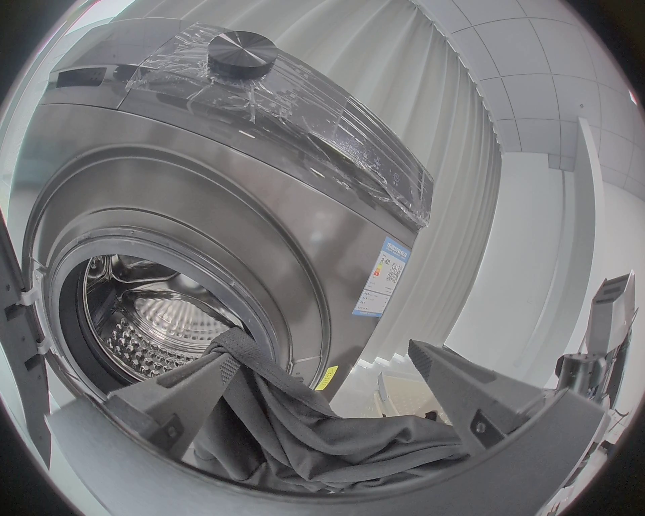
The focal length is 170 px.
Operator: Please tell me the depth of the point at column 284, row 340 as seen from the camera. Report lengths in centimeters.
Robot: It's about 19.8 cm away.
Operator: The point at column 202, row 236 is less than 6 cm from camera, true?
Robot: no
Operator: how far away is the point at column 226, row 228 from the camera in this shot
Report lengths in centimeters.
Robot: Somewhere near 13.8 cm.
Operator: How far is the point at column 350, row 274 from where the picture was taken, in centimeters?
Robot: Somewhere near 20.0 cm.
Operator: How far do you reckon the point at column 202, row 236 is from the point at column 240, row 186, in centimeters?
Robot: The distance is about 5.4 cm.
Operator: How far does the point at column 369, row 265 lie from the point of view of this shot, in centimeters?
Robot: It's roughly 21.0 cm from the lens.
